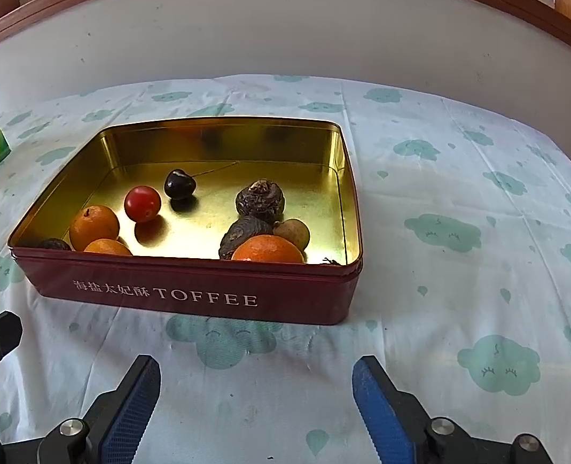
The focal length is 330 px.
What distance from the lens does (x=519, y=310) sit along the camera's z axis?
20.1 centimetres

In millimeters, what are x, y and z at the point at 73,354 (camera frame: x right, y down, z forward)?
(-133, 74, 166)

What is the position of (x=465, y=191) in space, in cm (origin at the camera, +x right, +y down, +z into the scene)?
(18.9, -4.8, 30.9)

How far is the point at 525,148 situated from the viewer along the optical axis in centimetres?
42.7

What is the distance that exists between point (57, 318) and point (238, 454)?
156 millimetres

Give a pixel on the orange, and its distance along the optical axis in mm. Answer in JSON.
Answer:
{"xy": [267, 250], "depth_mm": 173}

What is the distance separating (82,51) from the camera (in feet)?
2.016

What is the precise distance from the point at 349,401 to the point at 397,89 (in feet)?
1.689

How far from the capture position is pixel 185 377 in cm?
16.3

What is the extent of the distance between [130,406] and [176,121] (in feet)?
0.902

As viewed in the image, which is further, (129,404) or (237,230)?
(237,230)

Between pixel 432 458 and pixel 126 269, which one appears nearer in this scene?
pixel 432 458

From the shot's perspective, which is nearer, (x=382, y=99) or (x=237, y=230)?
(x=237, y=230)

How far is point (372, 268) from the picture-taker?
0.743 feet

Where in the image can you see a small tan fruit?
(292, 234)

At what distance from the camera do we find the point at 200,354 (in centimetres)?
17.4

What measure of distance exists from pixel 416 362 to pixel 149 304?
0.553ft

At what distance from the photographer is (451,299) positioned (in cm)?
20.8

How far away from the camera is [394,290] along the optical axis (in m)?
0.213
